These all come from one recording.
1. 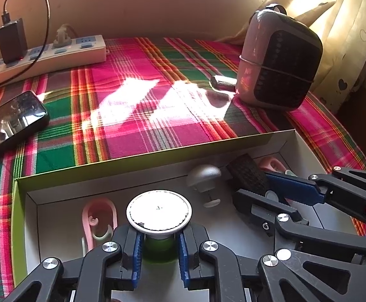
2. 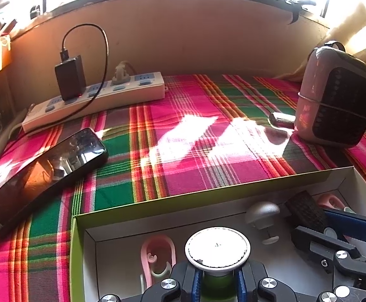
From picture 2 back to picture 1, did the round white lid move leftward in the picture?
yes
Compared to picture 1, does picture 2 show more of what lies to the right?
no
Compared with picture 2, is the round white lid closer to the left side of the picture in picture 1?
yes
